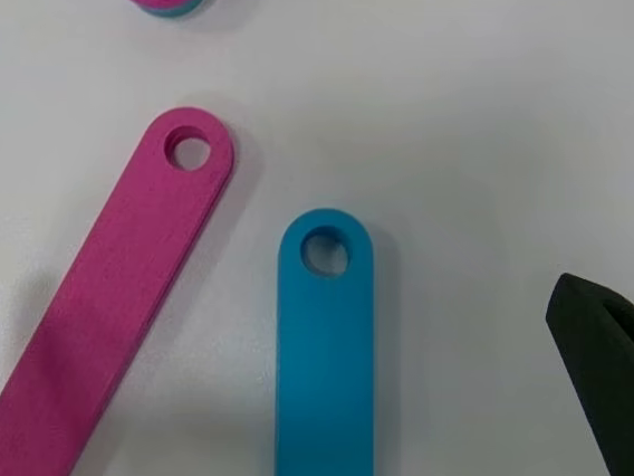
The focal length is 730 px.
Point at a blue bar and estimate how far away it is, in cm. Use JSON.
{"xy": [325, 459], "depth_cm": 13.4}
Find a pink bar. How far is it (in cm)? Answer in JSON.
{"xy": [87, 370], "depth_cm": 13.9}
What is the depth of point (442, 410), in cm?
14.1
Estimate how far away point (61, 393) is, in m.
0.140
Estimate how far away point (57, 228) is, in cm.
14.8
